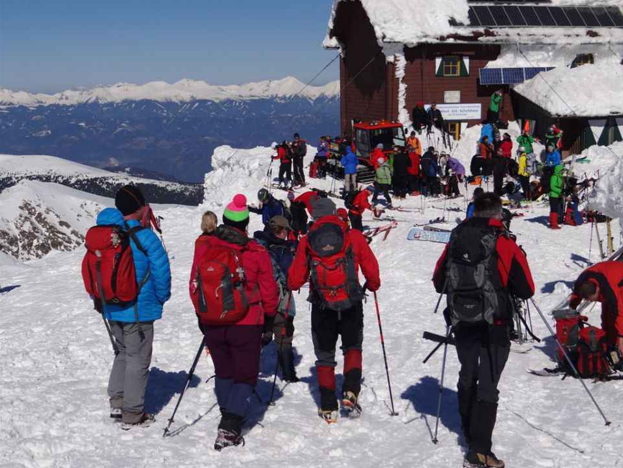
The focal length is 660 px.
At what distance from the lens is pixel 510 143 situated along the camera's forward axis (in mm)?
21749

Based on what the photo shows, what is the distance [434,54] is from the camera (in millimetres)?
26621

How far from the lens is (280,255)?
22.5 ft

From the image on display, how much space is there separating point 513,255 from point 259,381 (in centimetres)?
348

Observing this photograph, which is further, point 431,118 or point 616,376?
point 431,118

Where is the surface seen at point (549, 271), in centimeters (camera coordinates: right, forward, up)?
(460, 1271, -73)

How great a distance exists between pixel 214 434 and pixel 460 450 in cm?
200

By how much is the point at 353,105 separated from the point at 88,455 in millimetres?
27228

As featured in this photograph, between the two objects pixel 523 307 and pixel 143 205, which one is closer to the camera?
pixel 143 205

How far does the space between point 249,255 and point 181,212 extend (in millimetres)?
17272

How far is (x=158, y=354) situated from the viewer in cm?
827

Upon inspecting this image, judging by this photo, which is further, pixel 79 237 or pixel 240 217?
pixel 79 237

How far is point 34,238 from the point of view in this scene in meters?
31.5

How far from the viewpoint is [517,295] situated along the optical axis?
15.8 feet

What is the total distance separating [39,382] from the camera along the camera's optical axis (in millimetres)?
6809

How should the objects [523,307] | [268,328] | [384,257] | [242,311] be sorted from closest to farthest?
[242,311] < [268,328] < [523,307] < [384,257]

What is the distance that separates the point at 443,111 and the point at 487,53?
10.1ft

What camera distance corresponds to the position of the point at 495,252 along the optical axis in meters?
4.67

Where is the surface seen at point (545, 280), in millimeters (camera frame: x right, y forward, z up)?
(4303, 12133, -852)

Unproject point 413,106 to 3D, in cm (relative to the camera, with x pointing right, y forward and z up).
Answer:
(414, 2676, 516)

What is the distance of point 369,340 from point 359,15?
22.6 metres

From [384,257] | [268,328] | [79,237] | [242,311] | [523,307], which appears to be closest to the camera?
[242,311]

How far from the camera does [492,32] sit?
26371 millimetres
